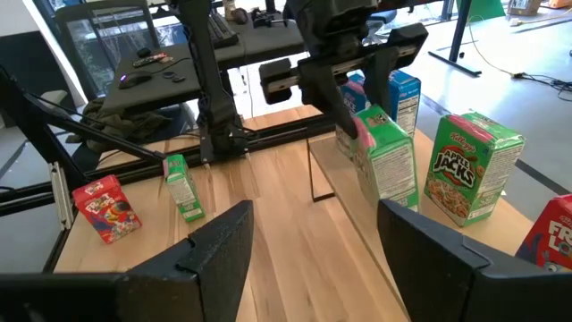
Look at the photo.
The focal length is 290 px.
Is the red cereal box @ (545,249) neither right of the centre nor in the exact middle of the photo?

no

Moving the red cereal box @ (545,249) the greatest distance sideways to touch a side border, which border, left or right, would it touch?

left

